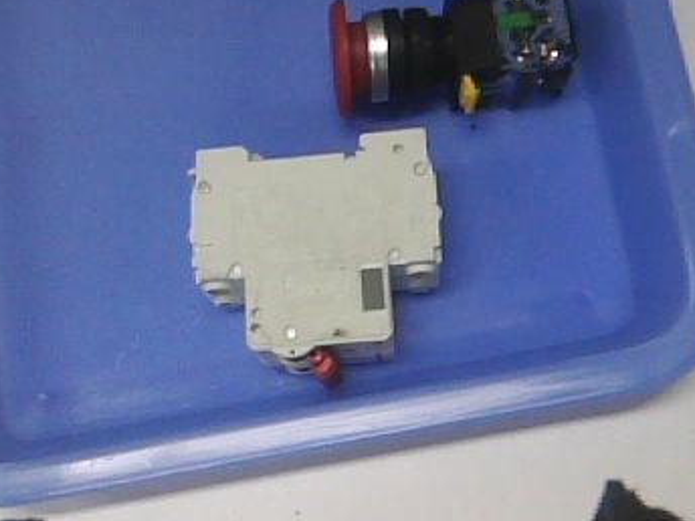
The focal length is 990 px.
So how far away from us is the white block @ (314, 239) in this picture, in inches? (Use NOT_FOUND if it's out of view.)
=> ~12.0 inches
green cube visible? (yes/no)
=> no
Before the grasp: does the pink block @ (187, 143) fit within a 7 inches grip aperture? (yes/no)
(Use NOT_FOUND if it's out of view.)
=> NOT_FOUND
